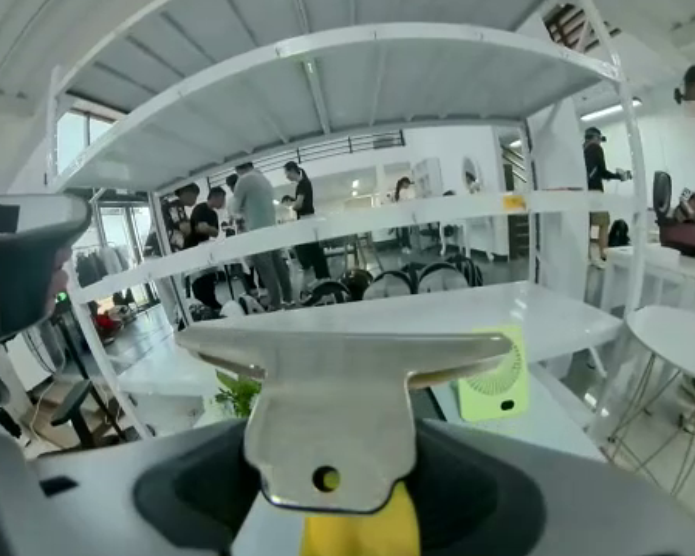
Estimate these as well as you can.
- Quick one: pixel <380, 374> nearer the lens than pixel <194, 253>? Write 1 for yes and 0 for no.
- 1
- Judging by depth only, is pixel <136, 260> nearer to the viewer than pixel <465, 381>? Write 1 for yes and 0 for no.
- 0
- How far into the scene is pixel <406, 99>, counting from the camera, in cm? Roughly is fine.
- The camera is 76 cm from pixel <406, 99>.
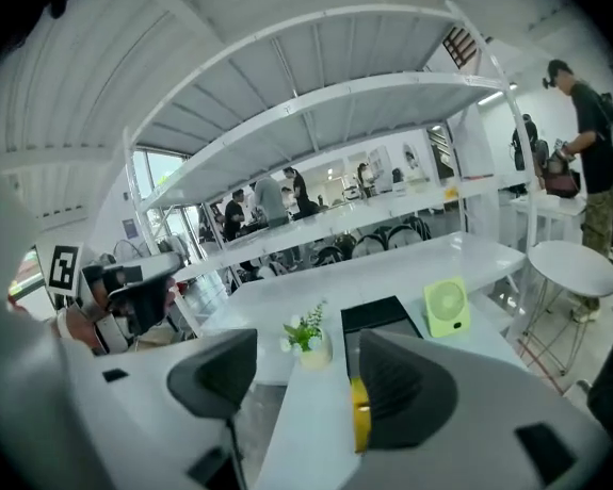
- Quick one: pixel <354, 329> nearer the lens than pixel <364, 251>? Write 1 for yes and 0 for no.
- 1
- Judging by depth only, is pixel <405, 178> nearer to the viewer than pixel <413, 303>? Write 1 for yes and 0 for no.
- 0
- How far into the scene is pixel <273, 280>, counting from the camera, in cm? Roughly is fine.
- The camera is 125 cm from pixel <273, 280>.
